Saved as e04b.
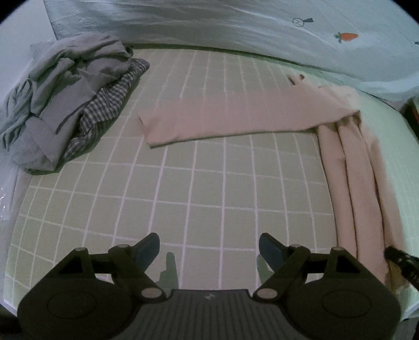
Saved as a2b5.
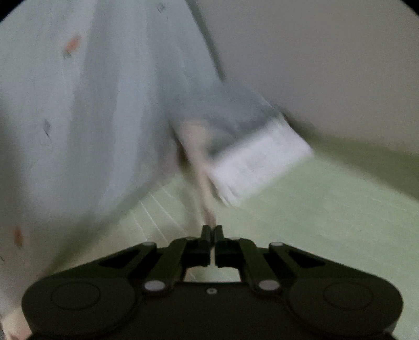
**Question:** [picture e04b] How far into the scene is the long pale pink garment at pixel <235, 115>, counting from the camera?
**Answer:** 28.8 centimetres

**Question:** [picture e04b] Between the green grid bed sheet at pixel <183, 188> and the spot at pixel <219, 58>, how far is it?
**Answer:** 35.9 centimetres

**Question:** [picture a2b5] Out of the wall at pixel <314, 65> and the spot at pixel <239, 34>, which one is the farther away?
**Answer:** the spot at pixel <239, 34>

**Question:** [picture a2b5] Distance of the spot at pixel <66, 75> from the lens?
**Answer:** 27.2 centimetres

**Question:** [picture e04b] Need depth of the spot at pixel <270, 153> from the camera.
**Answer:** 25.7 centimetres

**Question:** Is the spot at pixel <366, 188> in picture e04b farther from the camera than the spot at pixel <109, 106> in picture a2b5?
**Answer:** nope

